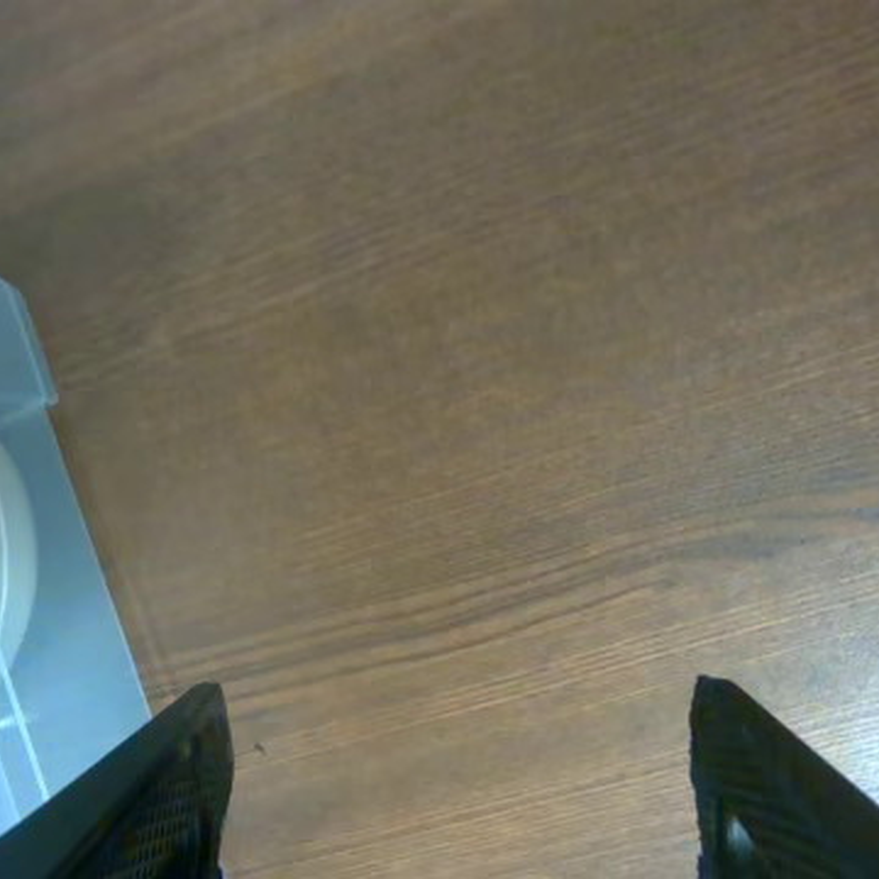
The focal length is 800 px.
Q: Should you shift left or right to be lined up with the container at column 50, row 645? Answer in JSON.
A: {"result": "left"}
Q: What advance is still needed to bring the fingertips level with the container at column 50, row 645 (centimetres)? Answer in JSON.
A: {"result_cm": 19.8}
